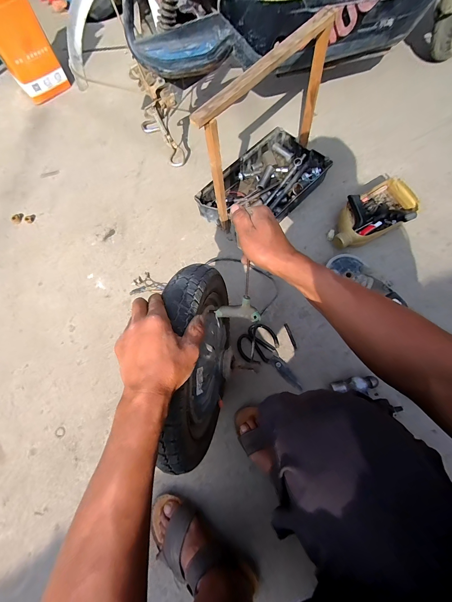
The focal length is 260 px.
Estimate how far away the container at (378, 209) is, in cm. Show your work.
Edge pixels: (327, 235), (412, 191)
Real size ≈ 27.2 cm
Size in the image = √((412 − 327)² + (235 − 191)²) = 96 px
Depth = focal length × real size / size in the image = 260 × 27.2 / 96 = 73.7 cm
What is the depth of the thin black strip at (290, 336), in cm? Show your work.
Edge pixels: (285, 323), (296, 349)
Real size ≈ 7.6 cm
Size in the image = √((296 − 285)² + (349 − 323)²) = 28 px
Depth = focal length × real size / size in the image = 260 × 7.6 / 28 = 70.6 cm
